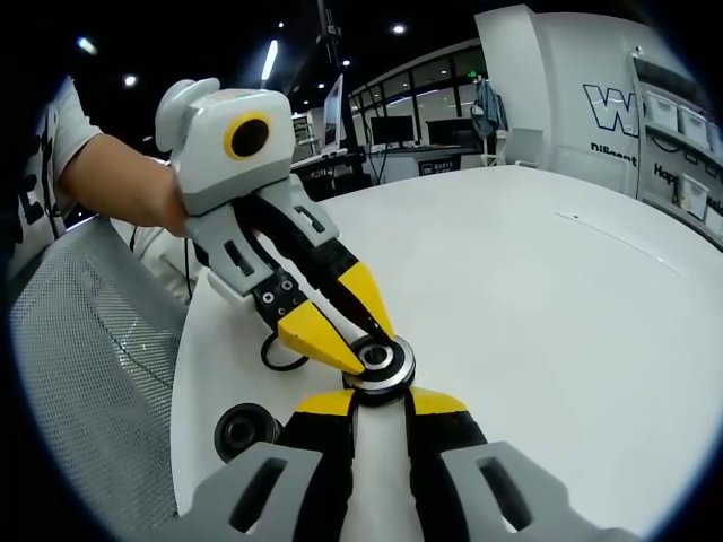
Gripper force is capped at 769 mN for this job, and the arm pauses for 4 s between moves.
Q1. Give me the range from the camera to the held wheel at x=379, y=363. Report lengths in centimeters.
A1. Around 12.6 centimetres

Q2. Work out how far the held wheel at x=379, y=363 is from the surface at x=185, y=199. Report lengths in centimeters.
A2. Around 14.1 centimetres

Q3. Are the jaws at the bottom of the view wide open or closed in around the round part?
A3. Closed in around the part

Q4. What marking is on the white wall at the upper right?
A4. It has a large dark outlined letter W with the word "Diligent" below it.

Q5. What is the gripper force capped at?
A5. 769 mN

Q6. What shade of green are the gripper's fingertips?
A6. They aren't green; they're yellow.

